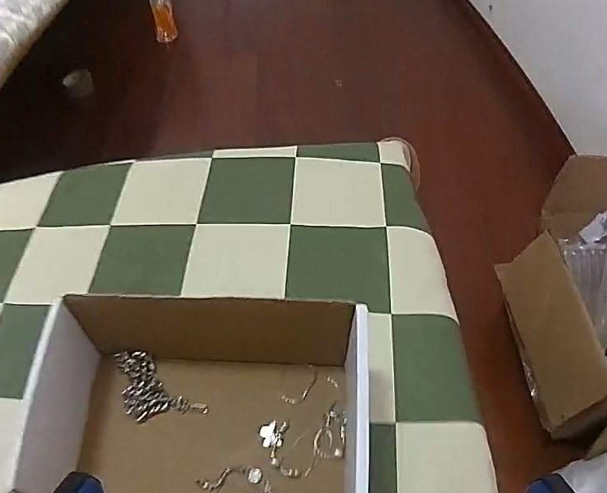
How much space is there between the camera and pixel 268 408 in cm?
29.9

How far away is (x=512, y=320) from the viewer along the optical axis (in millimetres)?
755

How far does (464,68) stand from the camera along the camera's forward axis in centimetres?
142.7

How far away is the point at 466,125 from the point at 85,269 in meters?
1.097

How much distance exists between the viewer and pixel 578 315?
633mm

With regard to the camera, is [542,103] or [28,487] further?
[542,103]

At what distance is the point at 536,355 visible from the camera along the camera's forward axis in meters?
0.688

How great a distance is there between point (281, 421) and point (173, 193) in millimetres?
223

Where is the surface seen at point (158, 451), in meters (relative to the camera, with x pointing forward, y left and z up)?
(0.280, 0.090, -0.123)

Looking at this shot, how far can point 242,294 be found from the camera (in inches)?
13.99

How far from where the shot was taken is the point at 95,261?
1.235 ft

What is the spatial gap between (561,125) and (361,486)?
1169 mm

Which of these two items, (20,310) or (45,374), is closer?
(45,374)

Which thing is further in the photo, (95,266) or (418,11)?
(418,11)

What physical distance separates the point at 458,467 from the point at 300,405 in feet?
0.347

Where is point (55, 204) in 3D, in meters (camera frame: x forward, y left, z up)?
(0.420, 0.225, 0.045)

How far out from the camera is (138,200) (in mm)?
419

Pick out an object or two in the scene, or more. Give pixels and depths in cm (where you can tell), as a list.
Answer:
- table (237, 202): 41.5 cm
- cardboard box (49, 398): 24.8 cm
- chunky silver chain (144, 393)
